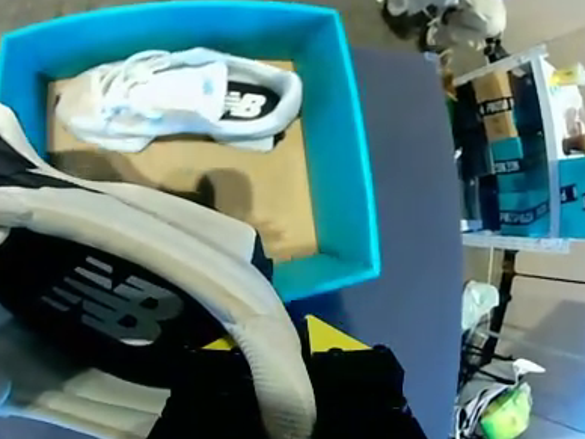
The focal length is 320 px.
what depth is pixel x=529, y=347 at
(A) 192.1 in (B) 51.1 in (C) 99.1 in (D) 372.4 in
B

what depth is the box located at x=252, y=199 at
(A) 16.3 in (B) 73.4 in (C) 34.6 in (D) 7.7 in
A

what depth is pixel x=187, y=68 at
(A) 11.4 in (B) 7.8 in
A

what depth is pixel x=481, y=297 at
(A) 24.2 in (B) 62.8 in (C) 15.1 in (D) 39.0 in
B

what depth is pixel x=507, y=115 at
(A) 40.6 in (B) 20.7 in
A

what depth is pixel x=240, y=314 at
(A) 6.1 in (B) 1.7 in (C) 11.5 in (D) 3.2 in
D

